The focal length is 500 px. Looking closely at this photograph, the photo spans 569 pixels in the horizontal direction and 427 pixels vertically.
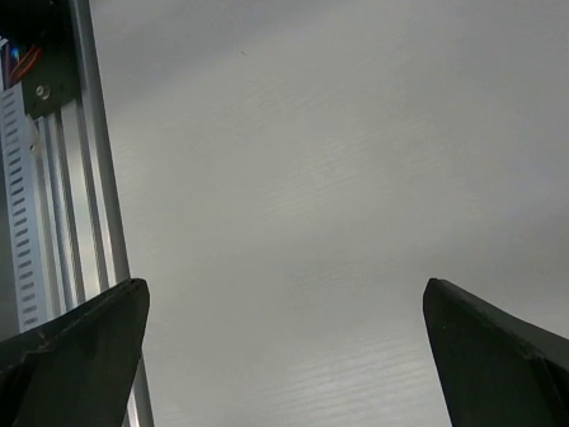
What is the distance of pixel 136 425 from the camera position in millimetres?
386

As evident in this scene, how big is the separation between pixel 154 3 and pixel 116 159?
14.4cm

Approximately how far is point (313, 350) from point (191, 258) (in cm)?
12.2

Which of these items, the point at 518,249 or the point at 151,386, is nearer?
the point at 518,249

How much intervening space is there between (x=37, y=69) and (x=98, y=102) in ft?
0.284

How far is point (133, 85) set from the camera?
44.5cm

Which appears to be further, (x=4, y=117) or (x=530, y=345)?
(x=4, y=117)

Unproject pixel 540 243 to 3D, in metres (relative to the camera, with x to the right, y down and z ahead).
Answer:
(0.144, 0.017, 0.276)

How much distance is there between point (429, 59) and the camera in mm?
322

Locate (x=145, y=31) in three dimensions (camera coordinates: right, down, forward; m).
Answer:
(-0.124, -0.163, 0.448)

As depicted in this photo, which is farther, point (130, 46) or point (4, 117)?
point (4, 117)

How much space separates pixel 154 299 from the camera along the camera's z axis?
0.399 meters

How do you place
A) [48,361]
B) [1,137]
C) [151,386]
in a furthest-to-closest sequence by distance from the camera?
[1,137]
[151,386]
[48,361]

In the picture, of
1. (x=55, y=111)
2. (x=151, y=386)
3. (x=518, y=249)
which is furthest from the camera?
(x=55, y=111)

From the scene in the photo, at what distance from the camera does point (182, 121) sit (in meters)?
0.412

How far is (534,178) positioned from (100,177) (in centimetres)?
34.8

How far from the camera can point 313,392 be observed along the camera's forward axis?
0.325m

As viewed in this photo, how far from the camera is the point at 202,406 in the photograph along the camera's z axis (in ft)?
1.189

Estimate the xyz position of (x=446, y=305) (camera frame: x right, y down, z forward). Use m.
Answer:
(0.042, 0.024, 0.128)

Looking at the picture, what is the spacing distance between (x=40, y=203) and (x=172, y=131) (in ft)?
0.543

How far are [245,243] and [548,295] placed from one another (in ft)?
0.656

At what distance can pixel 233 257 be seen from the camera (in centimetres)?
37.0

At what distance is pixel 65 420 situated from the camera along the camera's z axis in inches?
3.73
